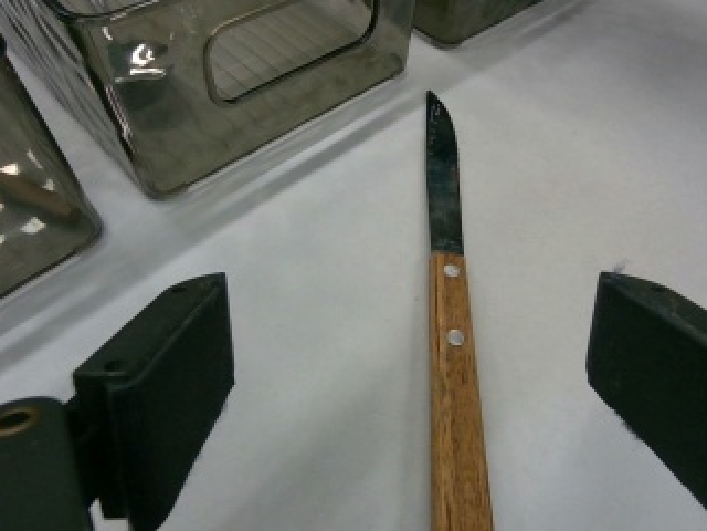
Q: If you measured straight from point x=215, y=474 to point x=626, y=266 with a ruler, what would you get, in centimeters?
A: ~17.1 cm
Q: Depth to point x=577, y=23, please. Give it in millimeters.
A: ~296 mm
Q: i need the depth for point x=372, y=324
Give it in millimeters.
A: ~171 mm
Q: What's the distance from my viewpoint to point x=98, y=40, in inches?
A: ~5.5 in
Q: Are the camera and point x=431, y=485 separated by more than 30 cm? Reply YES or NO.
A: NO
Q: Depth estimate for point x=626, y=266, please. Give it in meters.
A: ~0.190 m
